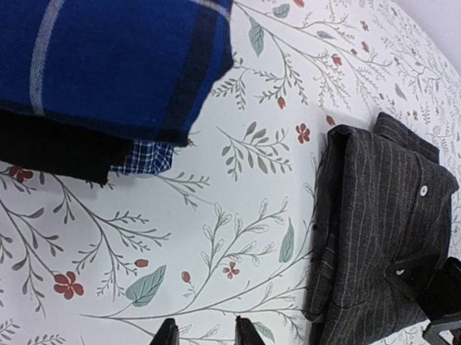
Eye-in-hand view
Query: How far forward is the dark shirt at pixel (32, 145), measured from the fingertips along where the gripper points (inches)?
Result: 1 inch
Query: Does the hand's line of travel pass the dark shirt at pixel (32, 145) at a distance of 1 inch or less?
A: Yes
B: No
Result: B
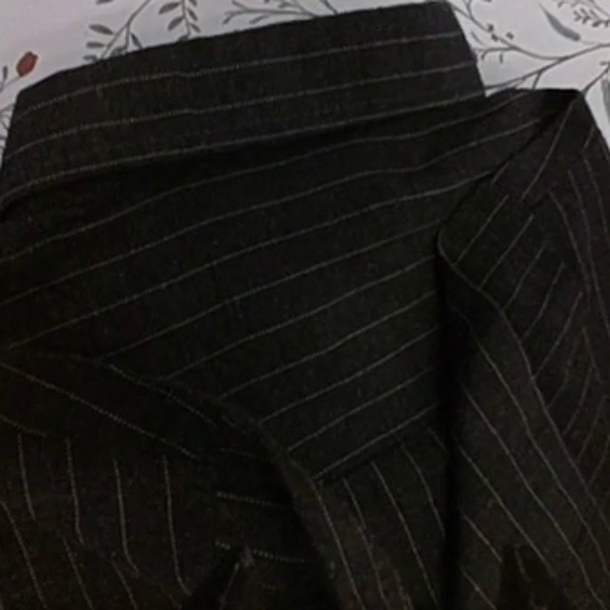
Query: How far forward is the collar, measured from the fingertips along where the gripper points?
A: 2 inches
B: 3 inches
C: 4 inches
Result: C
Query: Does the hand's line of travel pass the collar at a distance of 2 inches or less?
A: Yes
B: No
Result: B
